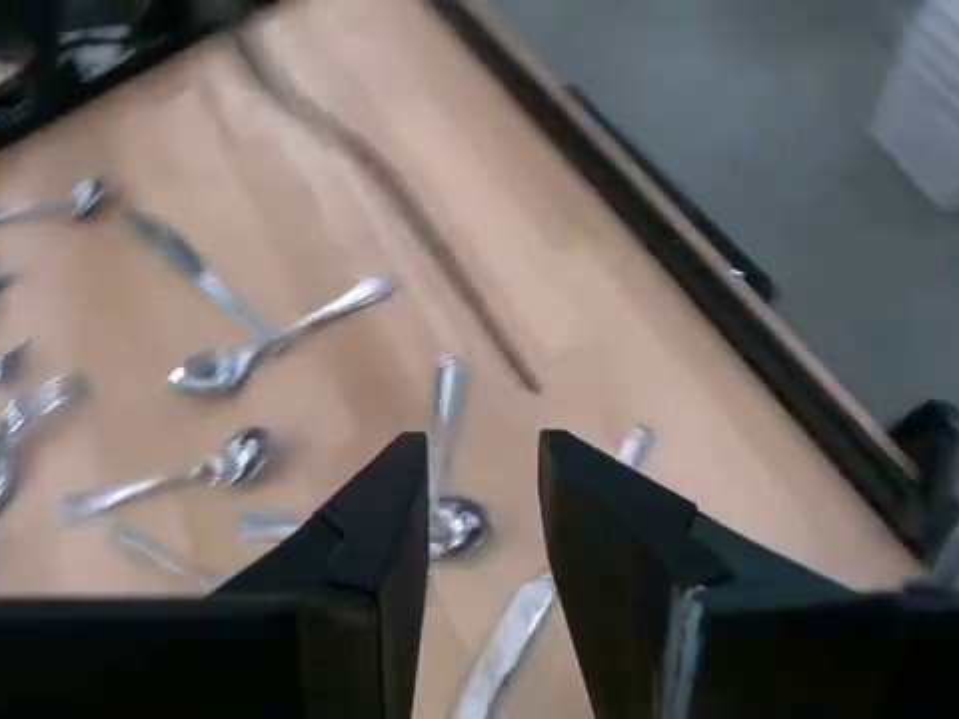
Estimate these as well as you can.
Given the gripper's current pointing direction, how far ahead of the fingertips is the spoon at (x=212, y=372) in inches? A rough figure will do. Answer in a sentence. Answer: Along the tool axis, the spoon at (x=212, y=372) sits beyond the tool tip by 14 inches.
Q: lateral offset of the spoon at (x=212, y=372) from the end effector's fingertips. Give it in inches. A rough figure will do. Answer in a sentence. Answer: The left-right offset of the spoon at (x=212, y=372) with respect to the end effector is 7 inches left.
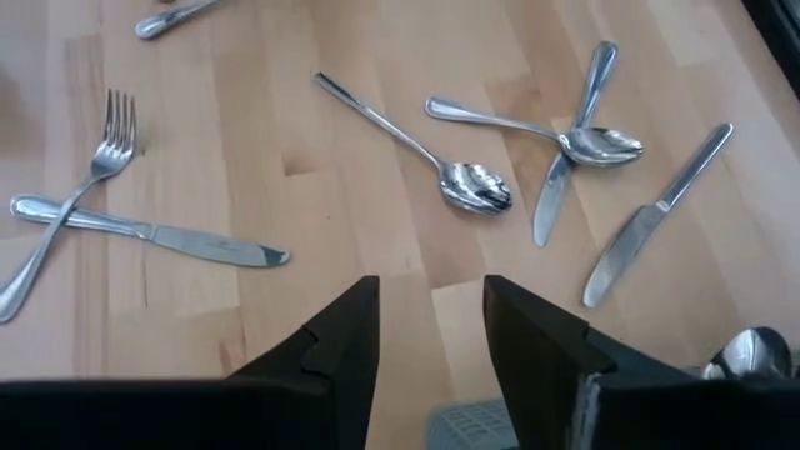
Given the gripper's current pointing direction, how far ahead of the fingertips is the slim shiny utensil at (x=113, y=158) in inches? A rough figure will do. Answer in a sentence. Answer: Along the tool axis, the slim shiny utensil at (x=113, y=158) sits beyond the tool tip by 9 inches.
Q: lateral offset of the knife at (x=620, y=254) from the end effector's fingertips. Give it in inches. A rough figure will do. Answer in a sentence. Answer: The left-right offset of the knife at (x=620, y=254) with respect to the end effector is 7 inches right.
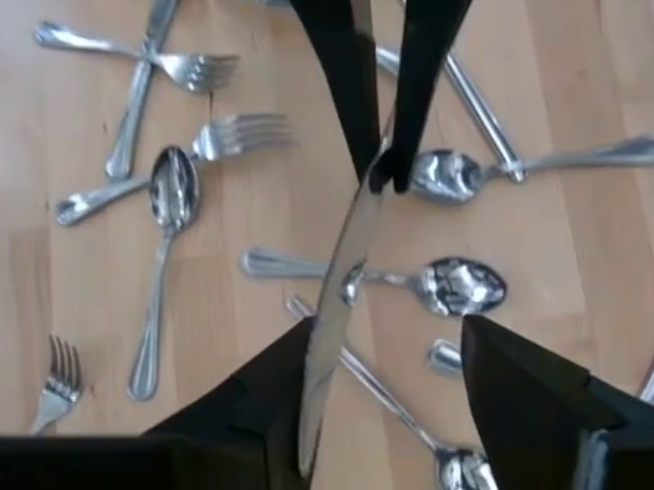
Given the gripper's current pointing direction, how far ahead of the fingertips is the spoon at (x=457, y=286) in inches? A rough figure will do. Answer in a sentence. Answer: Along the tool axis, the spoon at (x=457, y=286) sits beyond the tool tip by 7 inches.
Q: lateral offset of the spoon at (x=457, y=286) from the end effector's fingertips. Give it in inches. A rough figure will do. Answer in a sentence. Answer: The left-right offset of the spoon at (x=457, y=286) with respect to the end effector is 2 inches right.
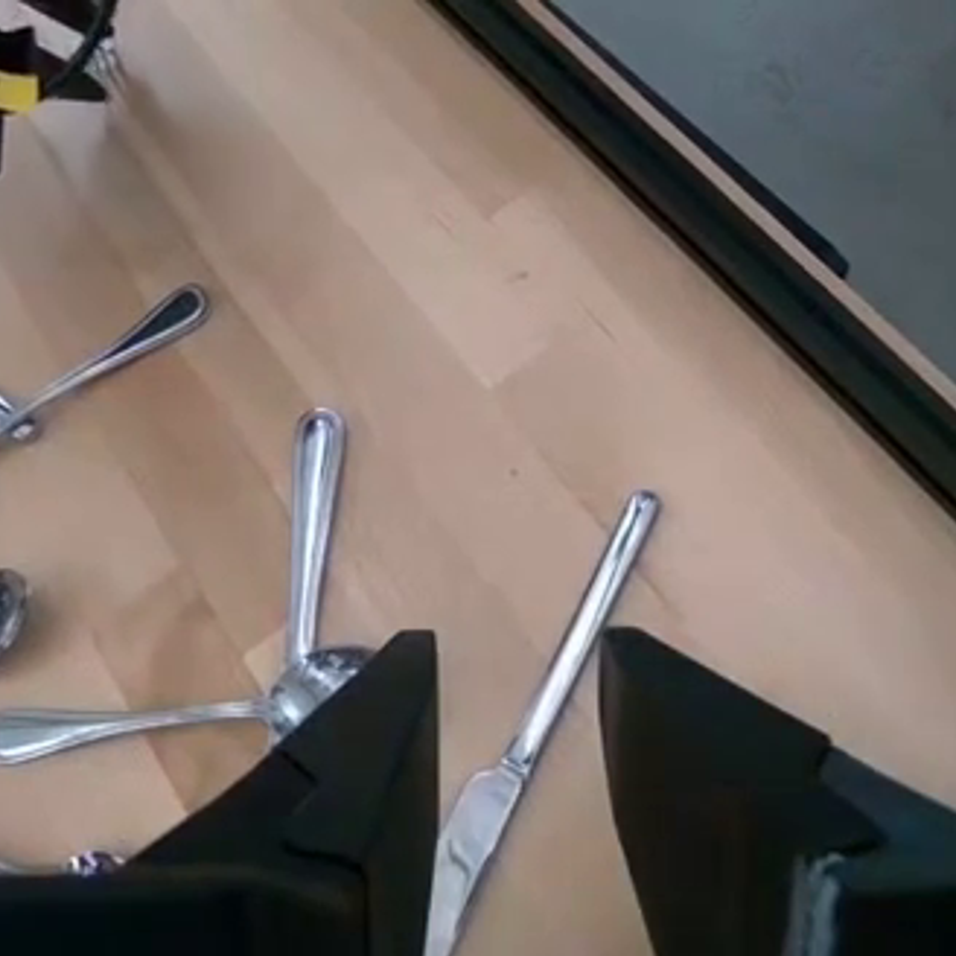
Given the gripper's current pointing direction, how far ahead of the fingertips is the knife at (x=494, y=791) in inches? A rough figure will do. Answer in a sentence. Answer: Along the tool axis, the knife at (x=494, y=791) sits beyond the tool tip by 7 inches.
